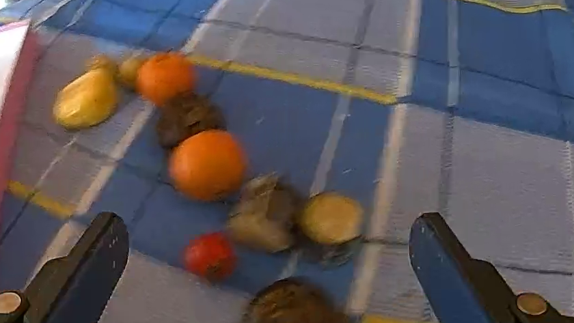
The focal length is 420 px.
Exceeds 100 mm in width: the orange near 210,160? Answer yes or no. no
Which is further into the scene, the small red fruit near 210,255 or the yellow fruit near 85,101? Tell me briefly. Probably the yellow fruit.
